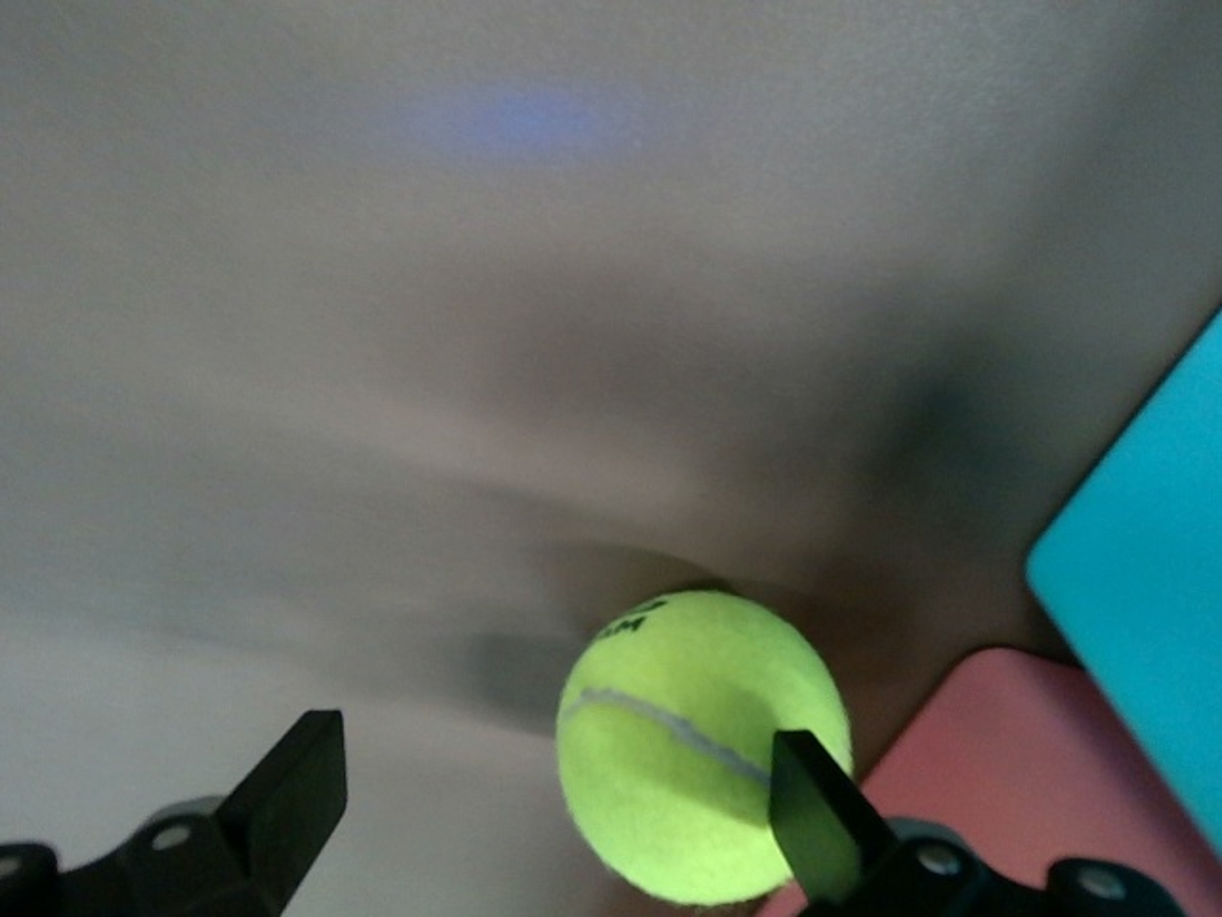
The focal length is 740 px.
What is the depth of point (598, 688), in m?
0.161
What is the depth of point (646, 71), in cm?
13.2
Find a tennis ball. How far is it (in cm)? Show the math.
Location: (676, 698)
Opposite edges: (622, 876), (772, 614)
Size in the image = sqrt((772 - 622)^2 + (876 - 614)^2) = 302 px
True size ≈ 6.5 cm
Distance from the camera = focal length * true size / size in the image = 740 * 6.5 / 302 = 15.9 cm
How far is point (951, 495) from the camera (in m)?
0.179
